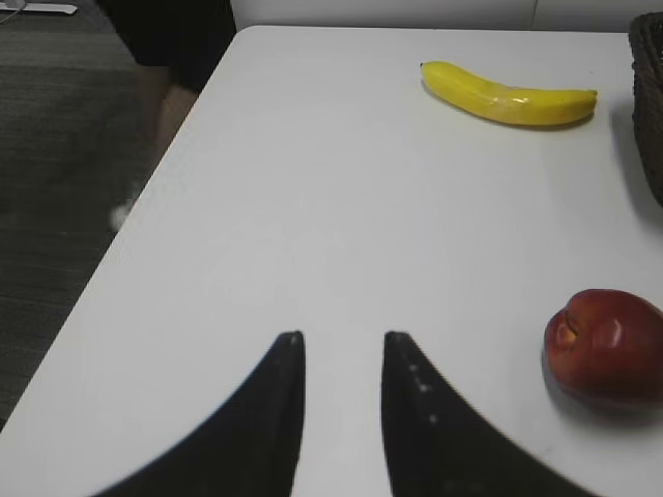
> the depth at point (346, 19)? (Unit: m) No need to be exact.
0.63
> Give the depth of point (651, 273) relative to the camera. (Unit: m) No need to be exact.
0.37
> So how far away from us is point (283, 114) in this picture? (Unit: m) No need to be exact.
0.52
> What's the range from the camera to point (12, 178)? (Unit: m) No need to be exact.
1.63
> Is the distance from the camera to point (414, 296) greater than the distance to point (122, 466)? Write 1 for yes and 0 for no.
1
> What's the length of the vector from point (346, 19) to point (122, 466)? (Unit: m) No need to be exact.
0.53
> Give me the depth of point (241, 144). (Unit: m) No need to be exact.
0.50
